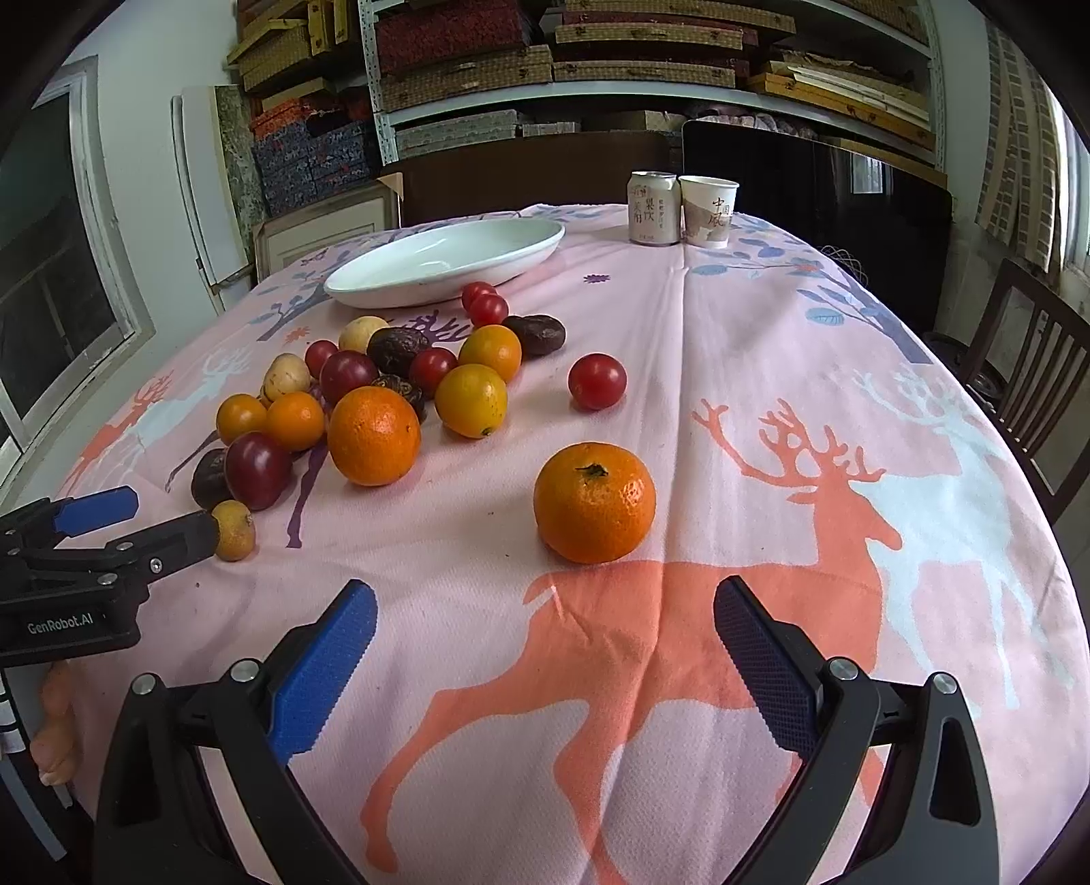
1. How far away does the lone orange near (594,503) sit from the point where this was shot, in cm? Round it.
13 centimetres.
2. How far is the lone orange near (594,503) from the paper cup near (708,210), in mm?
426 millimetres.
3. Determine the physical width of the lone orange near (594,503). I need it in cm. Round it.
4 centimetres.
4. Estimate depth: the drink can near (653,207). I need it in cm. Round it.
41 centimetres.
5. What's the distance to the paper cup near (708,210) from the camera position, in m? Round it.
0.39 metres.
